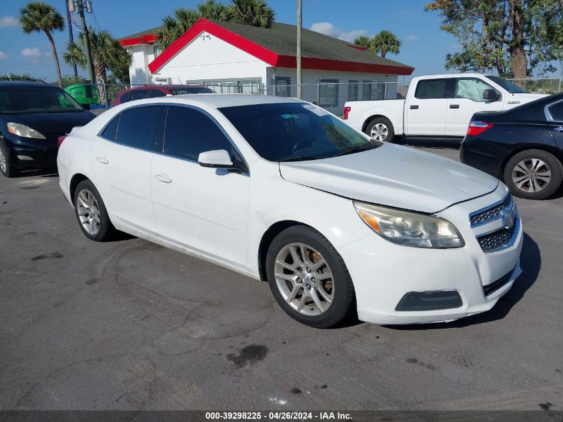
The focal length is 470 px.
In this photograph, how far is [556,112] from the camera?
20.9ft

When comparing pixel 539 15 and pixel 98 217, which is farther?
pixel 539 15

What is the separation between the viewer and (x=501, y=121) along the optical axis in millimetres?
6748

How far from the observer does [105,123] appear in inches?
196

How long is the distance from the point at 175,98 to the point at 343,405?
121 inches

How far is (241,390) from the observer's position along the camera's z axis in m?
2.71

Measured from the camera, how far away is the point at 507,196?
11.6 ft

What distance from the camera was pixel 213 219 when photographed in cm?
374

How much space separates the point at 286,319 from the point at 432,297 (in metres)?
1.11

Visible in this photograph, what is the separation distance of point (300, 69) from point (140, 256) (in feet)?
53.7

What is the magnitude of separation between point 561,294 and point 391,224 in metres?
1.87

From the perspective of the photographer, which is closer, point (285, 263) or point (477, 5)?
point (285, 263)

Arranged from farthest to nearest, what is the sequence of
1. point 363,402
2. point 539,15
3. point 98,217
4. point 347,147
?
point 539,15 > point 98,217 > point 347,147 > point 363,402

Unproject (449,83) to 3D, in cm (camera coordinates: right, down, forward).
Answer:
(409, -312, 1146)

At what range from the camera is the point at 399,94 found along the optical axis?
33.9 metres

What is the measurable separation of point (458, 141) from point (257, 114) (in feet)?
34.5

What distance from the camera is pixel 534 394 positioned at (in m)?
2.61

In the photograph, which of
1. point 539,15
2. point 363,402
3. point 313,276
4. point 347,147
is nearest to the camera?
point 363,402

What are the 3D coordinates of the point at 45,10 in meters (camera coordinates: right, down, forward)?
(-20.20, -17.15, 40.17)

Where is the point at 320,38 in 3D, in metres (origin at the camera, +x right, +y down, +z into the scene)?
(2.76, -12.23, 33.28)

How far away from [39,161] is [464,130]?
9276mm

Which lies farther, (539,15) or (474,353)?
(539,15)

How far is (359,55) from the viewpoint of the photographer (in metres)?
30.5
